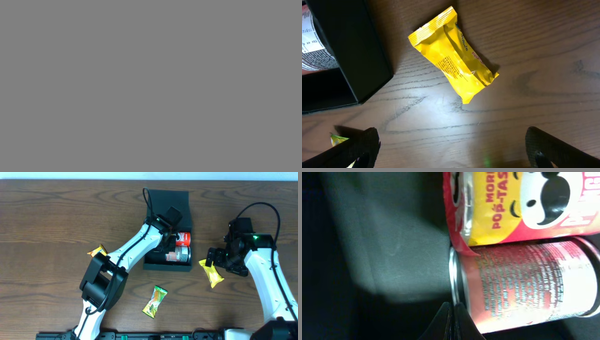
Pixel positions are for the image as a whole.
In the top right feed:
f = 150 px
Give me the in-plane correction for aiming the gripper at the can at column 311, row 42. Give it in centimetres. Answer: Left by 12.5 cm / up by 4.8 cm
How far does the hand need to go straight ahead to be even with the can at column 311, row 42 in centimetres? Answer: 6.6 cm
